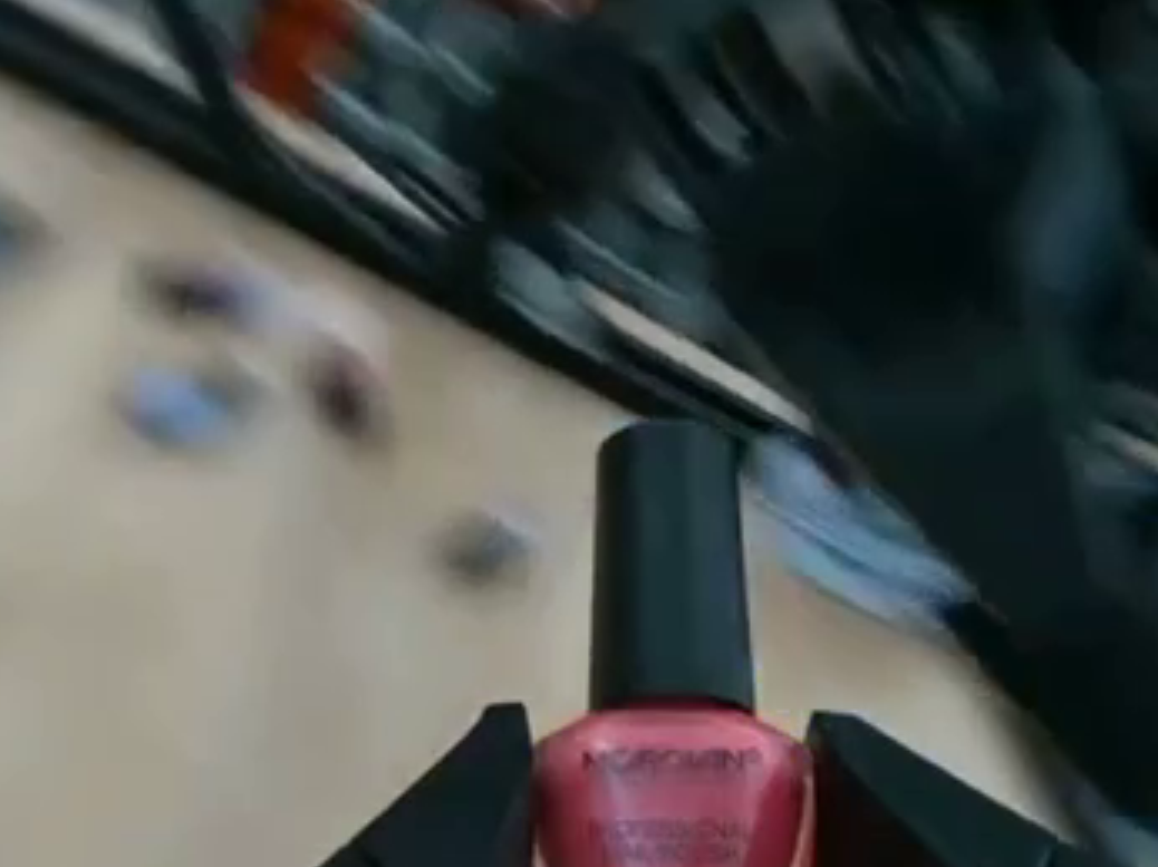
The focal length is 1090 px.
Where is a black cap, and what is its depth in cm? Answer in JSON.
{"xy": [671, 564], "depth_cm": 10.6}
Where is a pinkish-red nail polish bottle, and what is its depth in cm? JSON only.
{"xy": [674, 848], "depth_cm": 8.9}
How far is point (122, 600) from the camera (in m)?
0.323
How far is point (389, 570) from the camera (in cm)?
40.7
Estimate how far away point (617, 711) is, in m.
0.097
